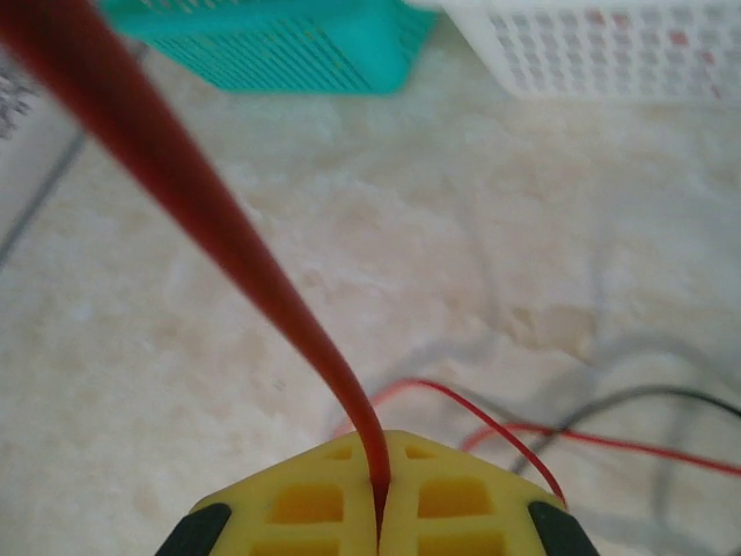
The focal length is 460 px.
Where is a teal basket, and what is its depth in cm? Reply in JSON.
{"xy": [345, 46], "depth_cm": 26.9}
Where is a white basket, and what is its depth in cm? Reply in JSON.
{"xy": [650, 51], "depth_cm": 19.8}
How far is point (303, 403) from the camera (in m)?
0.26
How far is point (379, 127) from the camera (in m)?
0.32
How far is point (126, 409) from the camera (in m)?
0.31
